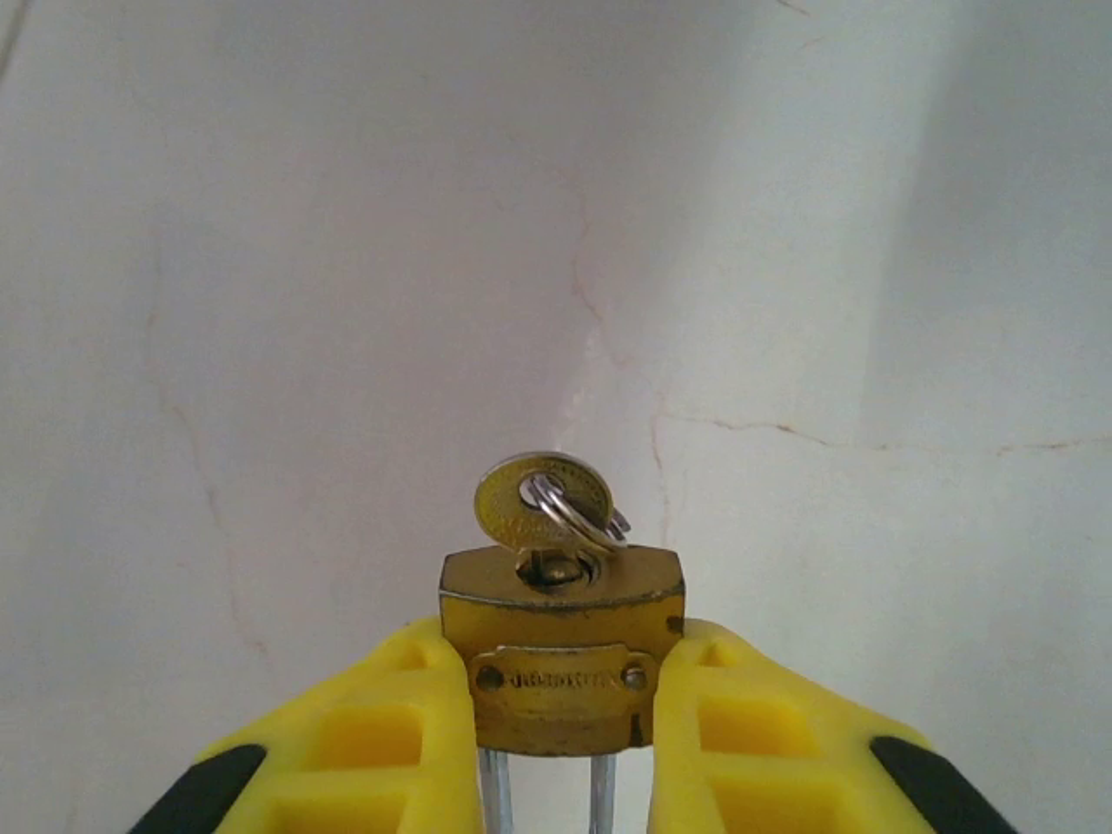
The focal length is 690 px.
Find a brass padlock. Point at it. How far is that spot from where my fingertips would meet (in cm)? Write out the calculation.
Where the fingertips would meet: at (568, 670), depth ≈ 9.4 cm
Brass padlock: at (562, 621), depth ≈ 8.0 cm
Ahead = object depth - fingertip depth = 8.0 - 9.4 = -1.4 cm
Right of the fingertips ≈ -0.1 cm
Down from the fingertips ≈ -1.1 cm
Distance = √(ahead² + right² + down²) = √((-1.4)² + (-0.1)² + (-1.1)²) = 1.8 cm
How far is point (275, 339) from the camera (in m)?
0.266
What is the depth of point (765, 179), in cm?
19.1
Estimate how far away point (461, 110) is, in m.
0.247
